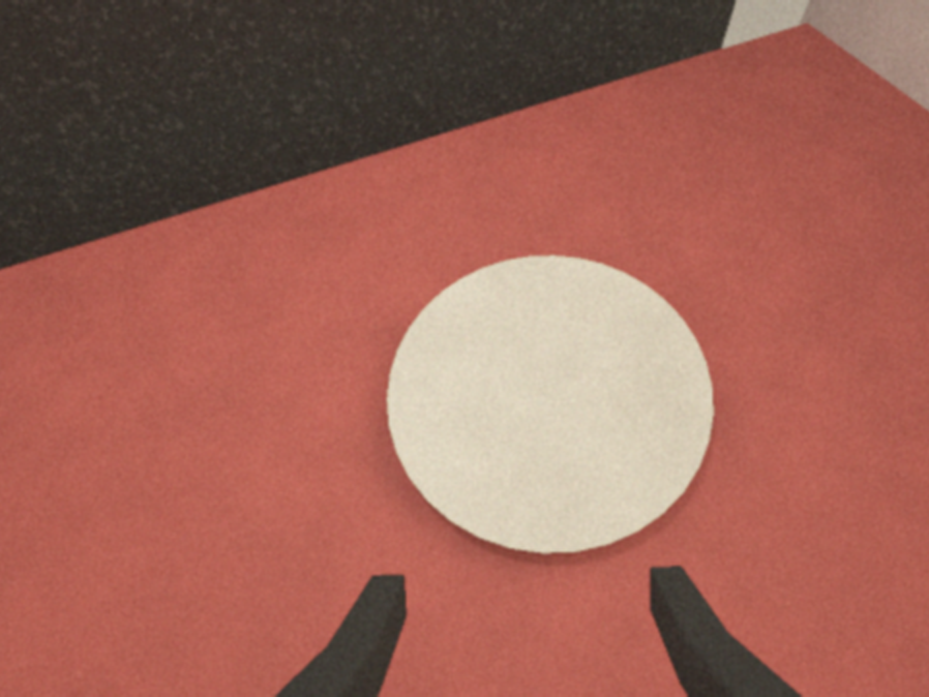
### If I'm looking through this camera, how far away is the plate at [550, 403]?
41.4 centimetres.

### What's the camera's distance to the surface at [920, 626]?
33.6 centimetres.

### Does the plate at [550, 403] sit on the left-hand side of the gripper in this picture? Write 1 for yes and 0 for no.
0

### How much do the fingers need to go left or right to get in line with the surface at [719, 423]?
15.8 centimetres right.

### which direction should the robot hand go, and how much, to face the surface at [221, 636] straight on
20.3 centimetres left, 14.4 centimetres down.

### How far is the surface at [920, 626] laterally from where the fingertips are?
26.3 centimetres right.

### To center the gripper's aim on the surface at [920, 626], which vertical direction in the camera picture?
Down.

